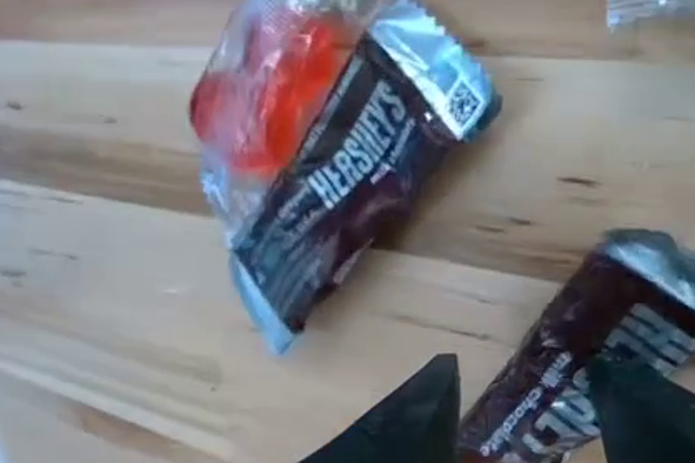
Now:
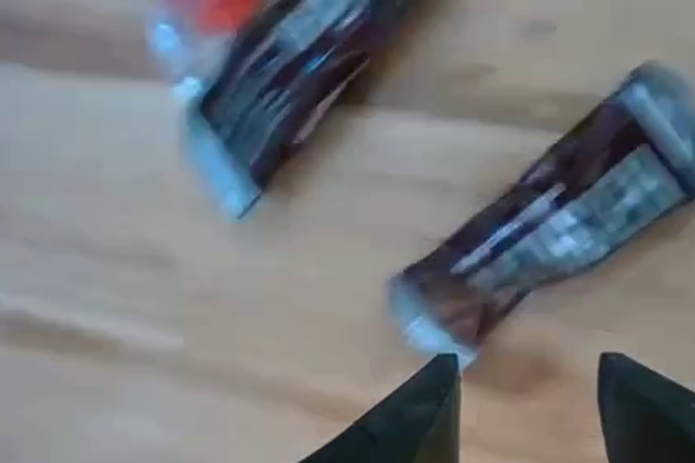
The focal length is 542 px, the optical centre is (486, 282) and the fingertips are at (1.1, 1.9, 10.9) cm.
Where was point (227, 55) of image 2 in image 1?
[261, 209]
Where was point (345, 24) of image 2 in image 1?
[371, 183]
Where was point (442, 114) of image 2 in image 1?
[476, 264]
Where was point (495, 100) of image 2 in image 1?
[528, 253]
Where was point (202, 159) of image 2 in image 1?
[247, 294]
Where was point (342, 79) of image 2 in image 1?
[371, 233]
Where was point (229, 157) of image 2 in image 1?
[265, 300]
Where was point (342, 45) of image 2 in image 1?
[369, 203]
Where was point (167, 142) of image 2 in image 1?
[220, 273]
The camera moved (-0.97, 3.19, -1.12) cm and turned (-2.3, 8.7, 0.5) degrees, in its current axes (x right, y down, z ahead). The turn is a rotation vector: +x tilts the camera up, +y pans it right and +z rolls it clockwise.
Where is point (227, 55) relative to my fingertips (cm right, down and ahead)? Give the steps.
Same point in image 1: (261, 209)
Lens distortion: small
Without the rotation = (261, 209) rotated by (2.3, -8.7, -0.5) degrees = (154, 182)
Parallax in y = 182 − 55 = 127 px
Pixels from centre = 182 − 282 = -100 px
Depth = (focal length × move down − pixels from centre × move ahead) ÷ parallax = (542 × 3.19 − (-100) × (-1.12)) ÷ 127 = (1728.98 − 112) ÷ 127 = 1616.98 ÷ 127 = 12.7 cm
Right of the camera = (x − centre x) × depth ÷ focal length = (227 − 486) × 12.7 ÷ 542 = -6.1 cm
Down from the camera = (y − centre y) × depth ÷ focal length = (55 − 282) × 12.7 ÷ 542 = -5.3 cm
Offset = (right, down, depth) − fingertips = (-6.1, -5.3, 12.7) − (1.1, 1.9, 10.9) = (-7.2, -7.2, 1.8) cm
Is that point where the fingertips would close? no
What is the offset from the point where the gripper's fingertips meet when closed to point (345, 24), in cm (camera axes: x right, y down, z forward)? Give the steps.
Same point in image 1: (371, 183)
Lens distortion: small
Without the rotation = (371, 183) rotated by (2.3, -8.7, -0.5) degrees = (279, 157)
Parallax in y = 157 − 24 = 133 px
Pixels from centre = 157 − 282 = -125 px
Depth = (focal length × move down − pixels from centre × move ahead) ÷ parallax = (542 × 3.19 − (-125) × (-1.12)) ÷ 133 = (1728.98 − 140) ÷ 133 = 1588.98 ÷ 133 = 11.9 cm
Right of the camera = (x − centre x) × depth ÷ focal length = (345 − 486) × 11.9 ÷ 542 = -3.1 cm
Down from the camera = (y − centre y) × depth ÷ focal length = (24 − 282) × 11.9 ÷ 542 = -5.7 cm
Offset = (right, down, depth) − fingertips = (-3.1, -5.7, 11.9) − (1.1, 1.9, 10.9) = (-4.2, -7.6, 1.0) cm
Is that point where the fingertips would close? no
